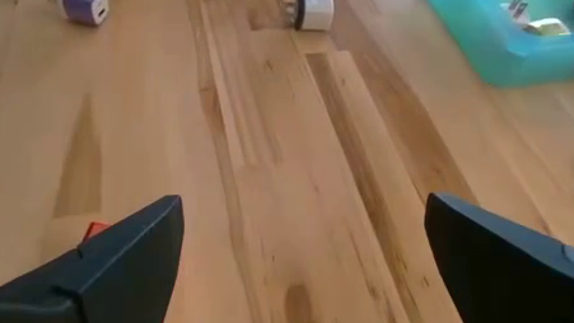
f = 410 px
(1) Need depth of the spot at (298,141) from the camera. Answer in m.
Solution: 0.331 m.
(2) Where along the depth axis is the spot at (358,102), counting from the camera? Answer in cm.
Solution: 36.2 cm.
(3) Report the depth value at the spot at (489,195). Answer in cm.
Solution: 32.3 cm.
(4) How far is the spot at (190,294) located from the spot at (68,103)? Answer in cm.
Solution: 18.9 cm.
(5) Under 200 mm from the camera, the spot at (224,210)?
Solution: Nope.
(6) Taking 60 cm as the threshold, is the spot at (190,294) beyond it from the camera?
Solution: Nope.
